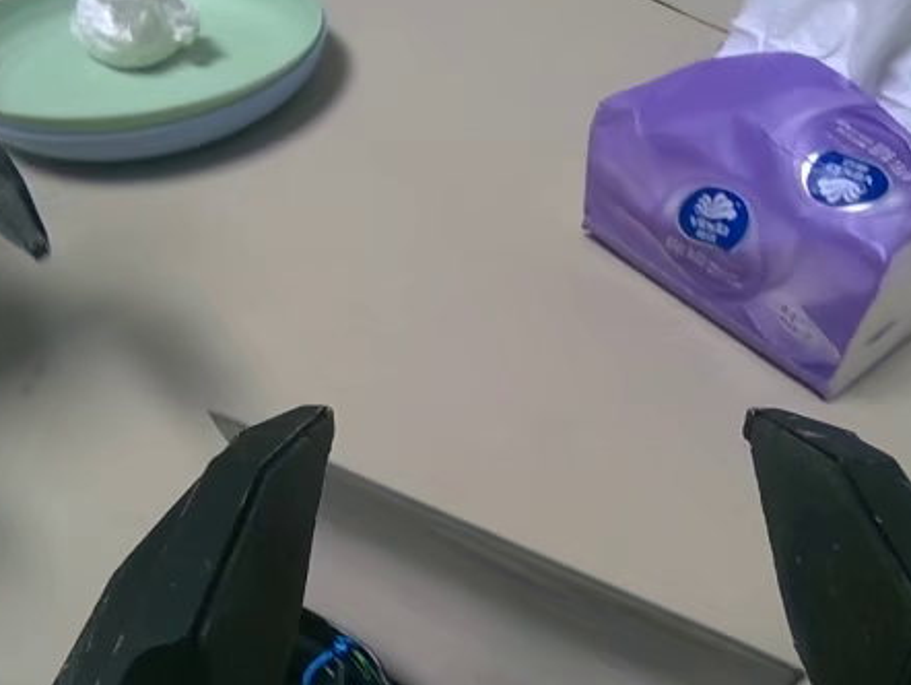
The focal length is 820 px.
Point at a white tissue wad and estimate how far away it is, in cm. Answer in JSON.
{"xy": [130, 25], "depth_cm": 39.8}
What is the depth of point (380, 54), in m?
0.449
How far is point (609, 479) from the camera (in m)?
0.254
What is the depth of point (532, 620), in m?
0.221
